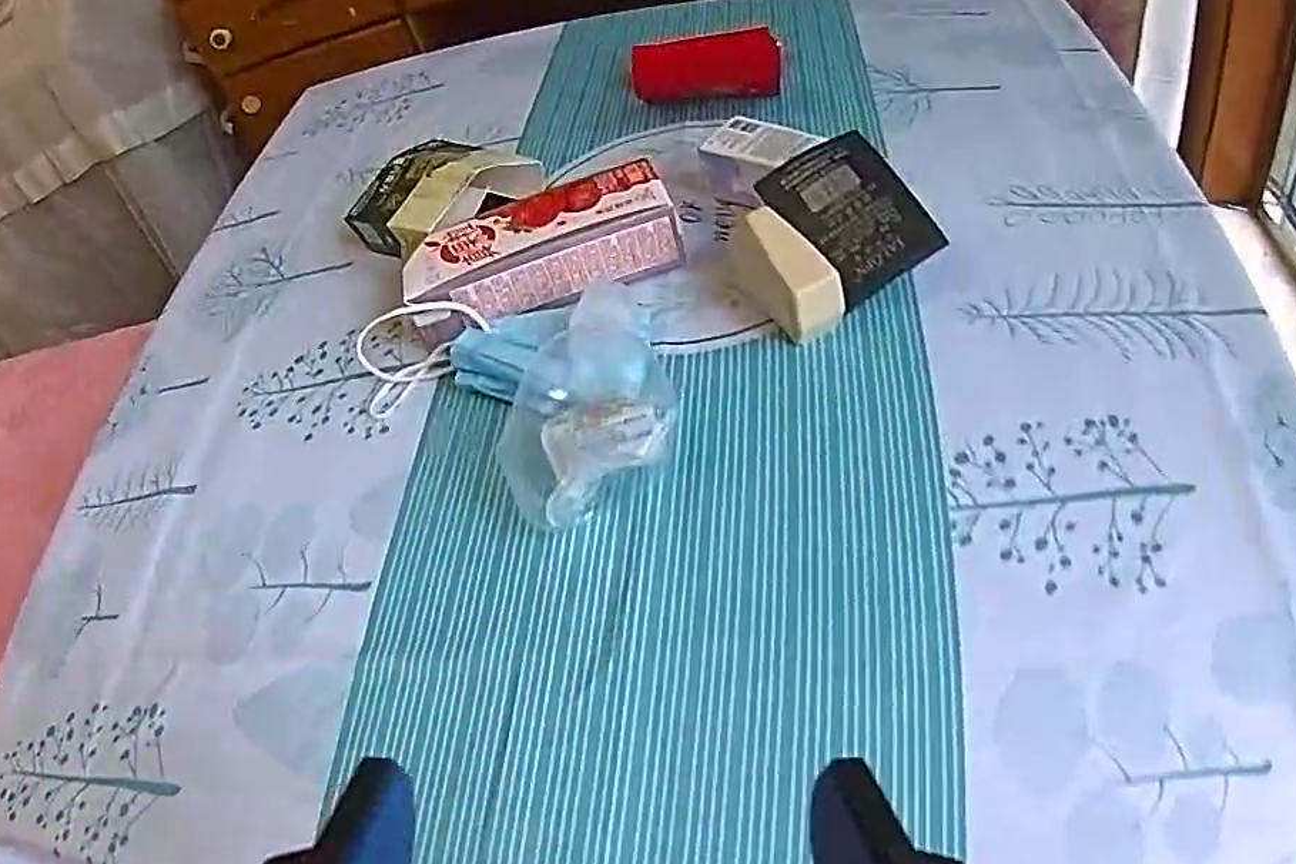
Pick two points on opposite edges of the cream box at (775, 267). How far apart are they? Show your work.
True size ~ 6.2 cm
Endpoints: (735, 227), (834, 326)
Size in pixels = sqrt((834 - 735)**2 + (326 - 227)**2) = 140 px
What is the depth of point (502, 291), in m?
0.408
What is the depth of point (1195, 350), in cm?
32.5
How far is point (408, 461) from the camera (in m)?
0.394
